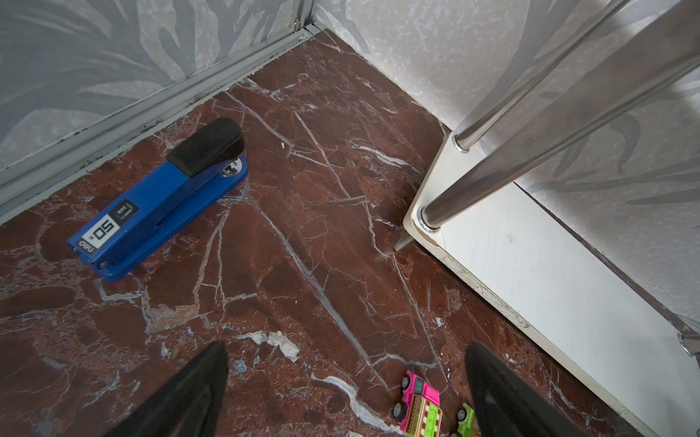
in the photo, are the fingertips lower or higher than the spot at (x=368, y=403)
Higher.
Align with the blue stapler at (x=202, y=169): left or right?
Left.
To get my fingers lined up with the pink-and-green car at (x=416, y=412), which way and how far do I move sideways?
6 cm right.
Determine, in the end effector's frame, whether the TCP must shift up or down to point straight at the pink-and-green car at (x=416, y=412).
Down.
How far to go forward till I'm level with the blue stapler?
14 cm.
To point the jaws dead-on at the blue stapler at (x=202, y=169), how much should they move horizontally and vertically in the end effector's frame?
12 cm left and 3 cm up.
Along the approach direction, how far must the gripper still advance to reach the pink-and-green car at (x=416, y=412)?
6 cm.
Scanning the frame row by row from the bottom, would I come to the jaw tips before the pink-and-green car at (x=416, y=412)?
No.
